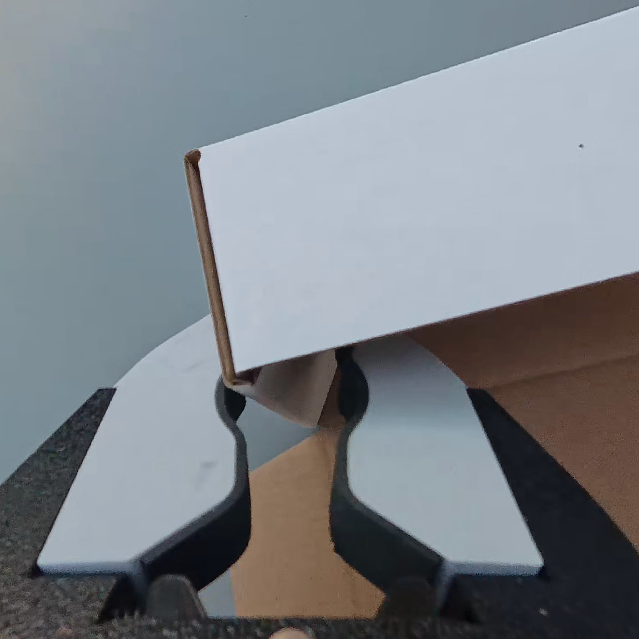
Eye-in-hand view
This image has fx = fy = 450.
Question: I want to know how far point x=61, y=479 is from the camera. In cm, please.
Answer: 7.0

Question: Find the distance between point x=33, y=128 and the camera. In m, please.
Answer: 0.228

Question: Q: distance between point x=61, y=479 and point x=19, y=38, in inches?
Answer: 10.6

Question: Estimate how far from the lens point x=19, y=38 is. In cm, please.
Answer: 23.9

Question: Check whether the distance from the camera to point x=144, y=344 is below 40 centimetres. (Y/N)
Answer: Y

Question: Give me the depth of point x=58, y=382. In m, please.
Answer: 0.200

